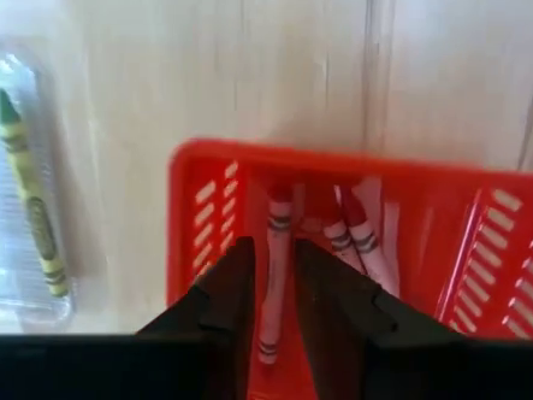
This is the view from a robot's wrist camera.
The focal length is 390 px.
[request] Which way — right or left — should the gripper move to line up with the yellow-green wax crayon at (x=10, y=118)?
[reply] left
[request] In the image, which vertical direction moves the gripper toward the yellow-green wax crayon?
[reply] up
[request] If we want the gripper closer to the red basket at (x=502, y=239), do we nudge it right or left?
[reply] right
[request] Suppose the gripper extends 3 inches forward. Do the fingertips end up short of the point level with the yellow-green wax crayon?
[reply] No
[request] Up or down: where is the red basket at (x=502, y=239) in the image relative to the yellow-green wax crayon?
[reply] down
